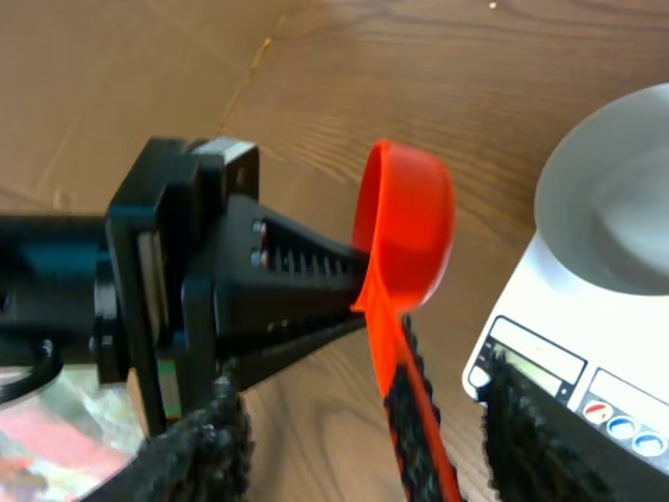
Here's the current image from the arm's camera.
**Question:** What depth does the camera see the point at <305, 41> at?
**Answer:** 76.4 centimetres

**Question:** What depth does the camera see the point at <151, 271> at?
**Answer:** 13.3 centimetres

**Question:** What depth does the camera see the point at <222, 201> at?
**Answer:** 17.0 centimetres

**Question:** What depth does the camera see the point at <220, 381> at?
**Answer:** 9.3 centimetres

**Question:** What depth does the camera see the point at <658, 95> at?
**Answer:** 23.5 centimetres

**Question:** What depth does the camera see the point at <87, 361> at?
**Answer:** 15.0 centimetres

